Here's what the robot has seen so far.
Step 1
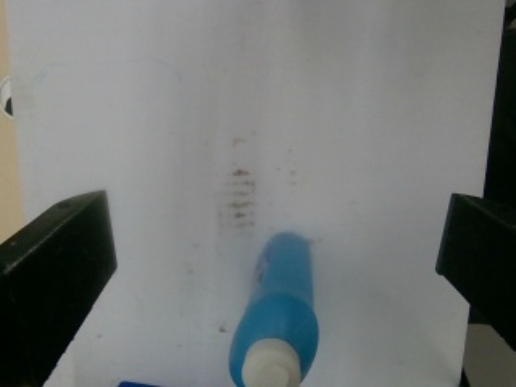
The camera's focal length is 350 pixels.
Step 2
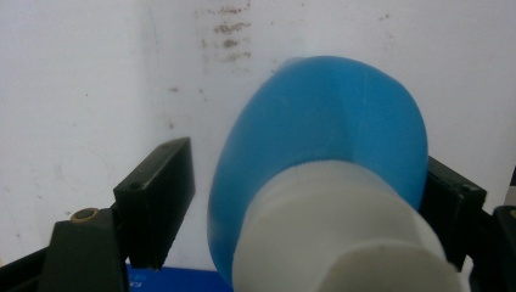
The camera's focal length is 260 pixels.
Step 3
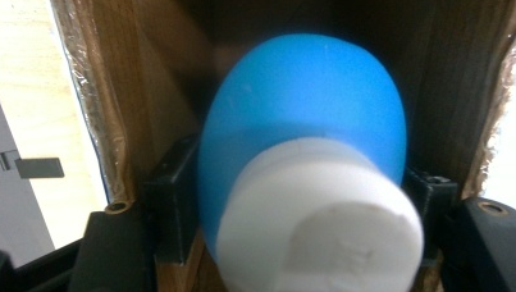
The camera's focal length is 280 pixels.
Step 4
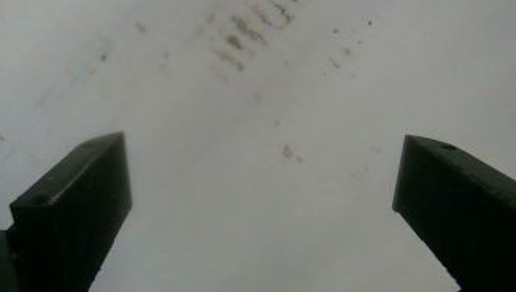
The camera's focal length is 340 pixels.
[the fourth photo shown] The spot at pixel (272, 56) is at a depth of 22.2 centimeters.
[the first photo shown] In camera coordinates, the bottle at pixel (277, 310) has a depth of 21.8 centimeters.
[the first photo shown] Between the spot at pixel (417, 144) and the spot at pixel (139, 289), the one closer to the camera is the spot at pixel (417, 144).
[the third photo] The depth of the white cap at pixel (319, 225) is 5.1 centimeters.
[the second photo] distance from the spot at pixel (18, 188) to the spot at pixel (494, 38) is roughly 43.7 centimeters
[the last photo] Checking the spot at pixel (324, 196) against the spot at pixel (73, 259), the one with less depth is the spot at pixel (73, 259).
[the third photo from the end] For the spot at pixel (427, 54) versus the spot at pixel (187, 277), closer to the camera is the spot at pixel (427, 54).
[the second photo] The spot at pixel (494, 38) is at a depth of 19.2 centimeters.
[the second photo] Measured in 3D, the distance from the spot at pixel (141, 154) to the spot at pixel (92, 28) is 11.1 centimeters.
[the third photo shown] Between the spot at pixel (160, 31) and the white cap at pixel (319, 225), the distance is 8.6 centimeters.
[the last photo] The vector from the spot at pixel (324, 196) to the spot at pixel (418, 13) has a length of 13.1 centimeters.
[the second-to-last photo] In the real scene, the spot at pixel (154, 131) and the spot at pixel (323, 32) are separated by 17.5 centimeters, point to point.
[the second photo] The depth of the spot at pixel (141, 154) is 24.1 centimeters.
